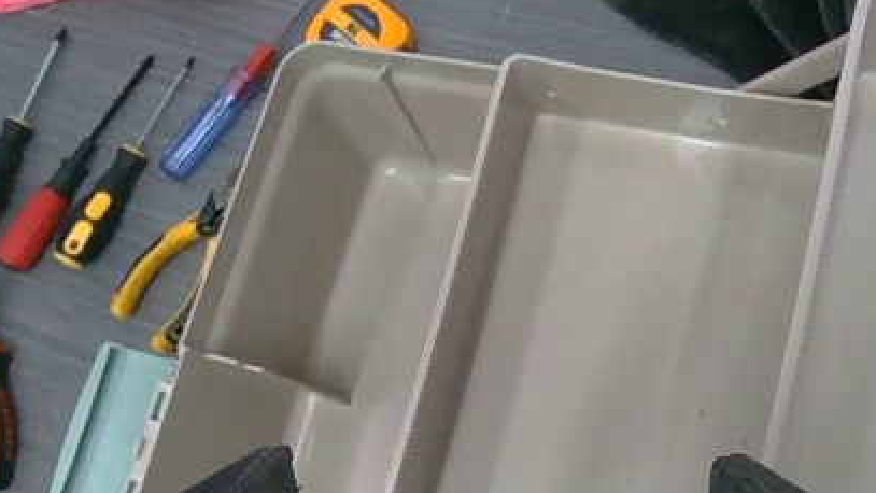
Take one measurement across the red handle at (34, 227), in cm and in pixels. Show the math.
Real size ≈ 5.6 cm
Edge pixels: (8, 265), (59, 193)
Apparent size = √((59 − 8)² + (265 − 193)²) = 88 px
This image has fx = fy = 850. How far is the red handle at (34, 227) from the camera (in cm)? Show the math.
Depth = focal length × real size ÷ apparent size = 850 × 5.6 ÷ 88 = 54.1 cm
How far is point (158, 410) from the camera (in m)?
0.396
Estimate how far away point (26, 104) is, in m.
0.579
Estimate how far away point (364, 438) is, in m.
0.480
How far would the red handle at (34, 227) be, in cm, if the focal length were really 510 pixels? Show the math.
Depth = focal length × real size ÷ apparent size = 510 × 5.6 ÷ 88 = 32.5 cm
